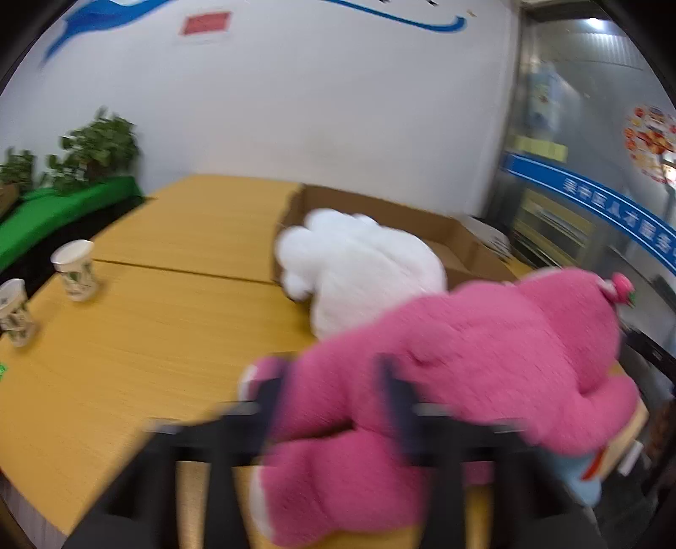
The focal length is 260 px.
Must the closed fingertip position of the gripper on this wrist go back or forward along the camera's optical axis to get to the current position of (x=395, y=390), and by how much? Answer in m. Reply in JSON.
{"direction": "back", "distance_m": 0.034}

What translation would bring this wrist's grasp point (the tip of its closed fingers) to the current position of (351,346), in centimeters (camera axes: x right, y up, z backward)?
(1.1, -0.1, -3.5)

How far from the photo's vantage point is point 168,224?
1.497ft

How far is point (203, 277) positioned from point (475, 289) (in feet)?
1.109

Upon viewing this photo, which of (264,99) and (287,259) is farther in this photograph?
(264,99)

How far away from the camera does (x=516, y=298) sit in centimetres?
15.3

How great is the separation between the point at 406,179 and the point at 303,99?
558 millimetres

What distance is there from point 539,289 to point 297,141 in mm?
1013

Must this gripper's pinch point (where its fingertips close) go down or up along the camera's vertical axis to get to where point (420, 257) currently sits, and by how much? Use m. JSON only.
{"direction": "up", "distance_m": 0.066}

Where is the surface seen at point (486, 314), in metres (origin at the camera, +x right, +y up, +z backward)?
(0.090, -0.014, -0.135)

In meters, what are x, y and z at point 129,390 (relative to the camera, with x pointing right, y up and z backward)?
(-0.186, -0.091, -0.169)

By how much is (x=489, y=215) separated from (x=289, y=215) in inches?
44.44

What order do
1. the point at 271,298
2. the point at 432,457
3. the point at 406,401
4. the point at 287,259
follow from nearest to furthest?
the point at 432,457, the point at 406,401, the point at 287,259, the point at 271,298

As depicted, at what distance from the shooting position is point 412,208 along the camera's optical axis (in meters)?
0.629

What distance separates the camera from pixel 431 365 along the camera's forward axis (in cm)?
12.5

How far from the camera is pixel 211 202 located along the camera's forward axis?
612 mm

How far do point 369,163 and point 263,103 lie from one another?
50.9cm

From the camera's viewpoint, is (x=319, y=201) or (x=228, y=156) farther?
(x=228, y=156)

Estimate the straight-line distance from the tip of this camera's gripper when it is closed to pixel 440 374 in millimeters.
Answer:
55

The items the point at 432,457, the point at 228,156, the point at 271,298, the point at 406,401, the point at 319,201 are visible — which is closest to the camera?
the point at 432,457

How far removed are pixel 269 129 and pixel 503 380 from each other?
1.087m

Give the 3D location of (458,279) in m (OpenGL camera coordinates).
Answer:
(0.181, 0.016, -0.350)

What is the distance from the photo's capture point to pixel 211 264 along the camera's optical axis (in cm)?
37.1

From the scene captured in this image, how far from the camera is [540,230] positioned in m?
0.814

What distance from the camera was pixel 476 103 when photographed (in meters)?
0.829

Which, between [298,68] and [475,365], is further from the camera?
[298,68]

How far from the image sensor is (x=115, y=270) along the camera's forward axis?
298 mm
